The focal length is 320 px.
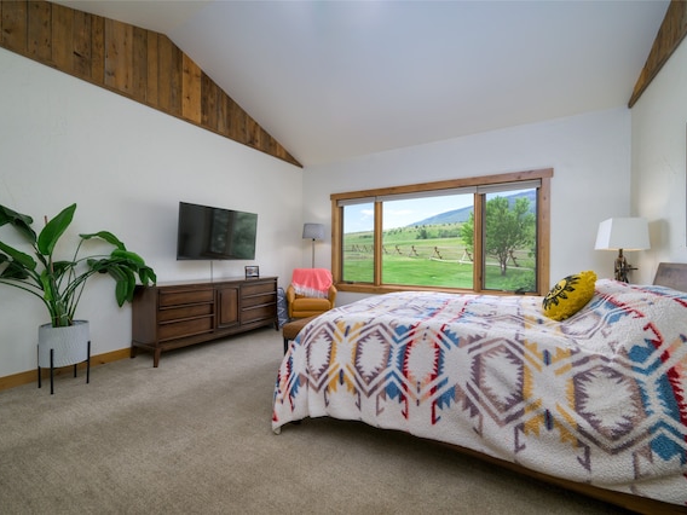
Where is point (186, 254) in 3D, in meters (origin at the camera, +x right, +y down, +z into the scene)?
(-1.71, -0.03, 3.45)

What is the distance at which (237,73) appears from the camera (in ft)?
12.6

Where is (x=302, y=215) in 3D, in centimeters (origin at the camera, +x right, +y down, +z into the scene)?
(-71, -72, 551)

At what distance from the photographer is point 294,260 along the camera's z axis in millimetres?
5311

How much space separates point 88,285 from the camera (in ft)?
9.49

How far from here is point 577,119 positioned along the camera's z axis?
3602 millimetres

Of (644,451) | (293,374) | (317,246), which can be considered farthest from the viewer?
(317,246)

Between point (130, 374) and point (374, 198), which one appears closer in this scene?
point (130, 374)

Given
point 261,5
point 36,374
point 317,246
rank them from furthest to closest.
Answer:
1. point 317,246
2. point 261,5
3. point 36,374

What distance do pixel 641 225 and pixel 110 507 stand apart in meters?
3.80

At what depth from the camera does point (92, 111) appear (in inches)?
114

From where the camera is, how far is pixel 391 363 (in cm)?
161

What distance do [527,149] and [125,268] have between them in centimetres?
441

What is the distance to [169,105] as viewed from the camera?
3.54 m

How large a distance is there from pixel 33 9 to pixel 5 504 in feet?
11.4

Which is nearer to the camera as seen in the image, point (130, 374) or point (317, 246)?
point (130, 374)

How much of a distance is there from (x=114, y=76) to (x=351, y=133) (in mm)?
2740

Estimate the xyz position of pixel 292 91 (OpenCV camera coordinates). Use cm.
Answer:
(-65, -206, 397)

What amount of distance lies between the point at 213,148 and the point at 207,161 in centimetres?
21

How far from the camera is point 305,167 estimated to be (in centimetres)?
547

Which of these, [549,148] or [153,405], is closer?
[153,405]

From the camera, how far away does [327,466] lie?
1.54m

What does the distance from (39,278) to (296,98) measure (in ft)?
10.7
